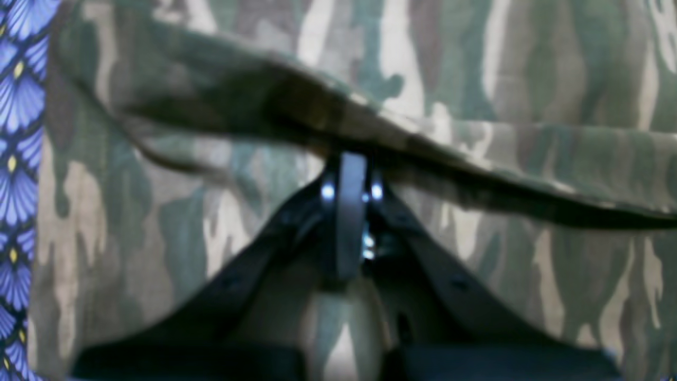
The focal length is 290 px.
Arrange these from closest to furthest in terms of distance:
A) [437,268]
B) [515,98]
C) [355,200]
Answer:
[437,268], [355,200], [515,98]

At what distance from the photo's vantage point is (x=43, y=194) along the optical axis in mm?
114

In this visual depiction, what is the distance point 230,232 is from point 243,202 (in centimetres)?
1.3

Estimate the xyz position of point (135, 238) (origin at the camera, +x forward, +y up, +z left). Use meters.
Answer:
(0.113, -0.018, 0.083)

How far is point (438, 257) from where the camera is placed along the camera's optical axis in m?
0.071

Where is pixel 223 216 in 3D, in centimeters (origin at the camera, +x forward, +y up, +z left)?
(11.2, -0.9, 4.7)

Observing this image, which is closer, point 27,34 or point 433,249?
point 433,249

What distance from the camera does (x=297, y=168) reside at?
4.46 inches

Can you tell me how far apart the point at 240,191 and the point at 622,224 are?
168mm

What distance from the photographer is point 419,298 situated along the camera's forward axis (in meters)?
0.068

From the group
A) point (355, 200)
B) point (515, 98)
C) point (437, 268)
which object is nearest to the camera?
point (437, 268)

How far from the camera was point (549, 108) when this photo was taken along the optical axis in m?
0.126

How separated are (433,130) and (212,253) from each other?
0.325 ft

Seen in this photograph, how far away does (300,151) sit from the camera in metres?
0.114

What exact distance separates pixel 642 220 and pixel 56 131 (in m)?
0.251

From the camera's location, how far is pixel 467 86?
119 mm

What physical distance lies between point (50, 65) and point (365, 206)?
13.3cm

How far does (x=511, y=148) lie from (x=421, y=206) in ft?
0.143

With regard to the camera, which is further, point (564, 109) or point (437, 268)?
point (564, 109)

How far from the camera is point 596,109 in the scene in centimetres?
12.7

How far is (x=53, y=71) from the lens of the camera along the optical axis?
4.26 inches

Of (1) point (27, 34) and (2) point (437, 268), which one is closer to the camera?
(2) point (437, 268)

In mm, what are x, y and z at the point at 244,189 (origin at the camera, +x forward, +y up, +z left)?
(112, 2, 39)
